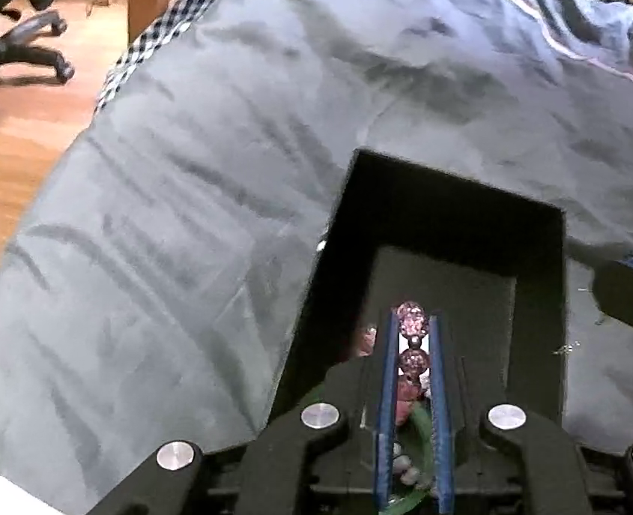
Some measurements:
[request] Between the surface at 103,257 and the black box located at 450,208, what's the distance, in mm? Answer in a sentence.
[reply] A string stretched from the surface at 103,257 to the black box located at 450,208 would measure 181 mm.
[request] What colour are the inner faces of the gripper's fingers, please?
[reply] They are blue.
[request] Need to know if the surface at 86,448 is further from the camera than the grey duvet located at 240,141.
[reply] no
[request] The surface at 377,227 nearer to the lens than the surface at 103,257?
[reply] no
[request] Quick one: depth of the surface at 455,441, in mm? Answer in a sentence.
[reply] The surface at 455,441 appears at a camera distance of 75 mm.
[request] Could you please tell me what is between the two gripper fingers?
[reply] Pink, translucent beads
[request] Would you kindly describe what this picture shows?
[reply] A robot gripper holds a string of pink beads over an open black box resting on grey fabric, with a wooden floor and part of a wheeled chair base in the background.
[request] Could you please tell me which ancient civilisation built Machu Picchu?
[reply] The Inca
